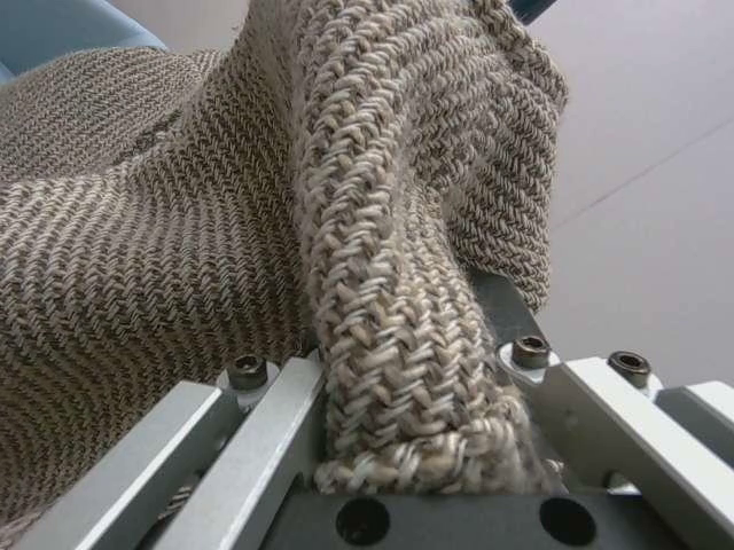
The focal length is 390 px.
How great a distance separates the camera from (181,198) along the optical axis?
162 millimetres

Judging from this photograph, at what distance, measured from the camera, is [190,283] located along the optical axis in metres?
0.122

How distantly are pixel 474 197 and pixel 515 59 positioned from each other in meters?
0.055

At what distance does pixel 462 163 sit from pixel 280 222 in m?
0.070

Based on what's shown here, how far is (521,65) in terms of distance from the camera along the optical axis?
0.146 meters

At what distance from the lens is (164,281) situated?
4.77 inches

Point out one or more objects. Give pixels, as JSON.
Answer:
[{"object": "knit", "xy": [390, 344]}]

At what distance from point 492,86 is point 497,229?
5.2 centimetres

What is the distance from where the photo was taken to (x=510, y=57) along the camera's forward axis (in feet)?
0.477

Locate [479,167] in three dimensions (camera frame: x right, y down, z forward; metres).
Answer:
(0.042, -0.038, 0.141)

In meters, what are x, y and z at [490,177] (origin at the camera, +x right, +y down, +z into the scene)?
(0.046, -0.036, 0.144)

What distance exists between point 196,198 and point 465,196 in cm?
10.7

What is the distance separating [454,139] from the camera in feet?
0.441

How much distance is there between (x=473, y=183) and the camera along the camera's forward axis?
0.141 metres

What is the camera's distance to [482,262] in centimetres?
15.0
